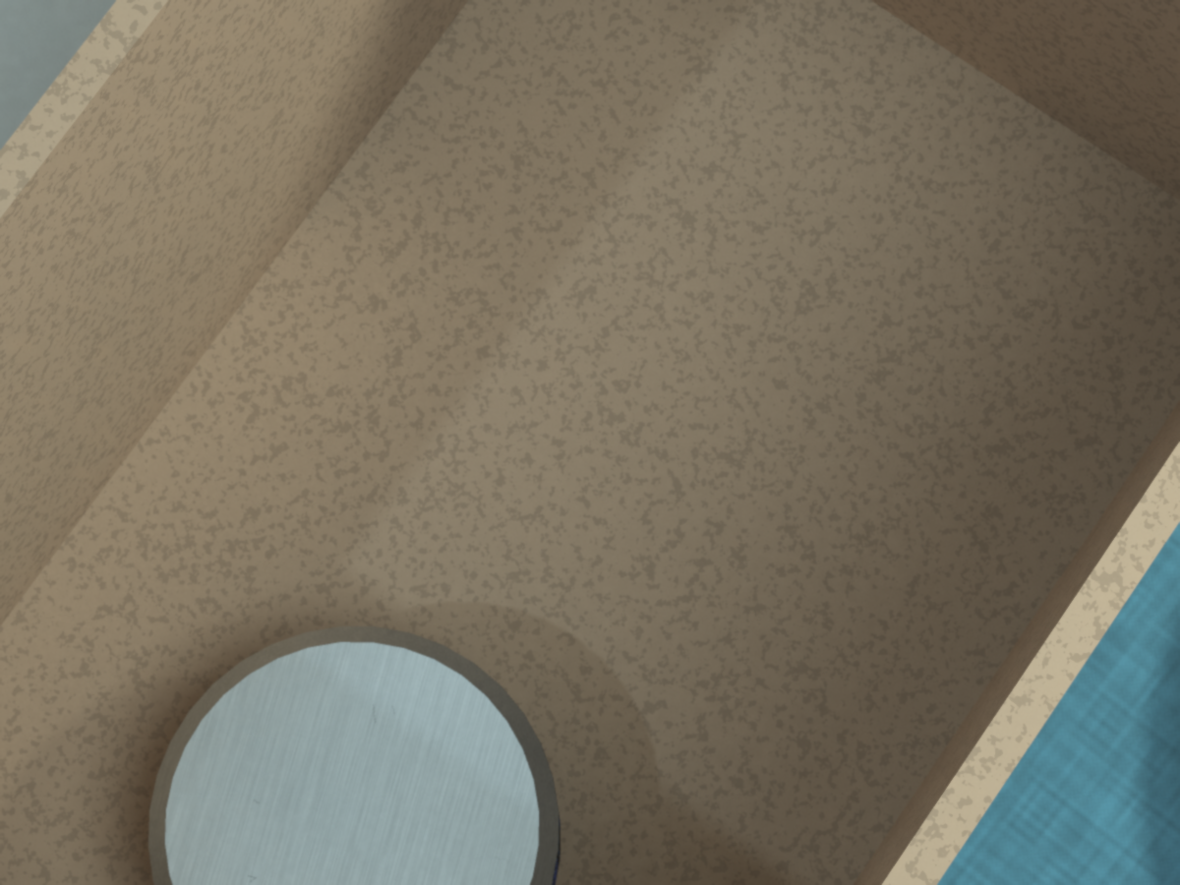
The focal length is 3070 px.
### How far is point (632, 482) from where the picture was taken?
68.2 cm

### From where this photo was taken, how far away is point (698, 405)?
68.5 cm

### Please verify whether the lens is less than 170 cm from point (384, 456). Return a boolean.
true

